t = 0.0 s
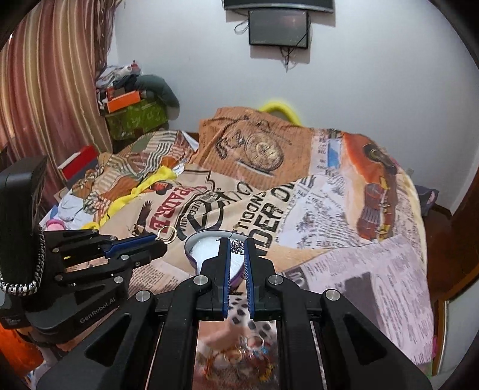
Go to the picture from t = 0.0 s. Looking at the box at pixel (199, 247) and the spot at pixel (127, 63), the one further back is the spot at pixel (127, 63).
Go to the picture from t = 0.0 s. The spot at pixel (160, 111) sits 1486 mm from the camera.
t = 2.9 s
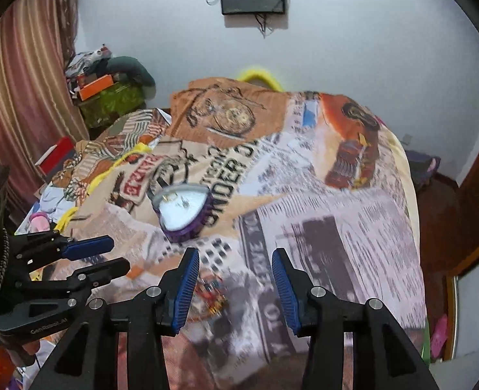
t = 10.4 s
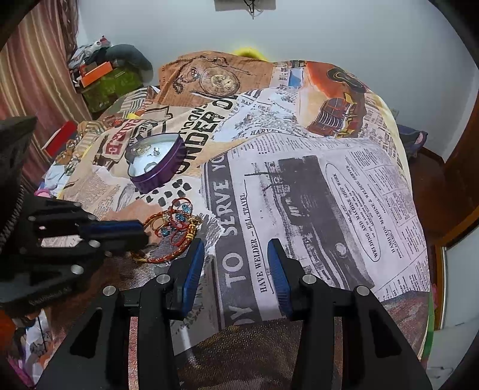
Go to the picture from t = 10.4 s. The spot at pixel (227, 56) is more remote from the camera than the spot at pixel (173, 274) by 464 mm.
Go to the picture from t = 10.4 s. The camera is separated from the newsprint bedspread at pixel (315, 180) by 199 mm.
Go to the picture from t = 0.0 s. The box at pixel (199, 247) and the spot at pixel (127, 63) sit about 2127 mm from each other.
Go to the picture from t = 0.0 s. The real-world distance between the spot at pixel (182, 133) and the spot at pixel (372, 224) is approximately 935 mm.
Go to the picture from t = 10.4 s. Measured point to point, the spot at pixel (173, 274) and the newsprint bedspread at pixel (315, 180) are 180 mm apart.
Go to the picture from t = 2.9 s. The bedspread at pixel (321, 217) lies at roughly 268 mm from the camera.
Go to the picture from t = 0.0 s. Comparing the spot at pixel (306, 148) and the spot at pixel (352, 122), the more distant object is the spot at pixel (352, 122).
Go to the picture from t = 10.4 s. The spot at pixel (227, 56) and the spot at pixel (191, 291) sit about 745 mm from each other.
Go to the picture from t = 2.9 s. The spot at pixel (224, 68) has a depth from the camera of 1239 mm.
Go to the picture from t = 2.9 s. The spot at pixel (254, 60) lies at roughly 1141 mm from the camera.
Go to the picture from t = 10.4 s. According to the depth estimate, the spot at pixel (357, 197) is 181 mm from the camera.
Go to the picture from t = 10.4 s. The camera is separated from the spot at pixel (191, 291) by 78 mm.
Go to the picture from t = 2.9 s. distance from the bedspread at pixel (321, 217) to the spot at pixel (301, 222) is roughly 33 mm
